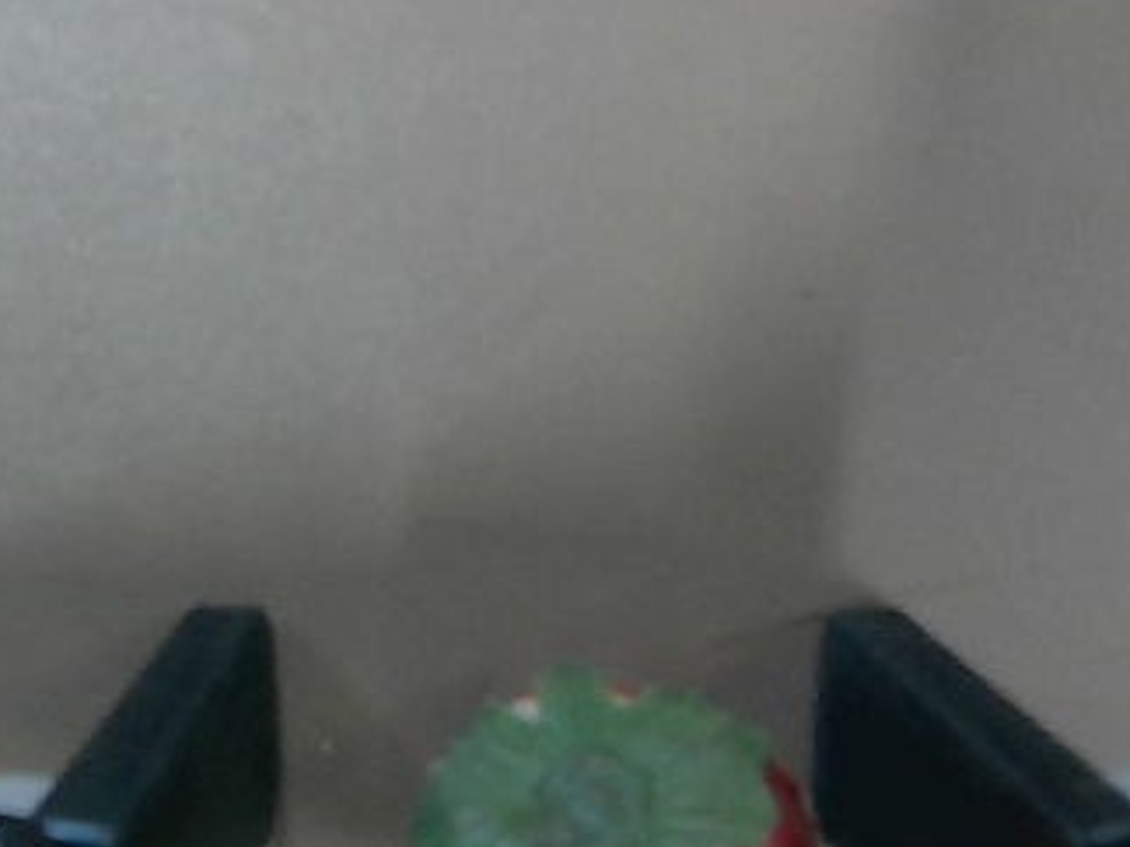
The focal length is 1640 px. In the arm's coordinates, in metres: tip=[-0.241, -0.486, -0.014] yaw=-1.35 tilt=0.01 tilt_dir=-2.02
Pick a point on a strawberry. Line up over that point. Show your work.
Strawberry: at (613, 841)
Going straight down, the gripper lands at: (544, 691)
Offset right in the picture ≈ 0.003 m
Offset up in the picture ≈ 0.006 m (as if seen from straight overhead; perspective puts the point's pixel below the landing spot)
Picture right, in the arm's axes = (cos(yaw), sin(yaw)) = (cos(-1.35), sin(-1.35)) = (0.219, -0.976)
Picture up, in the arm's axes = (-sin(yaw), cos(yaw)) = (0.976, 0.219)
Move = offset right · picture right + offset up · picture up = 0.003 · (0.219, -0.976) + 0.006 · (0.976, 0.219) = (0.007, -0.002) m
Goal = tip + move = (-0.241, -0.486) + (0.007, -0.002) = (-0.234, -0.488) m
Distance to move = √(0.007² + (-0.002)²) = 0.007 m
Lined up already (within 0.02 m)? 0.007 < 0.02, so yes
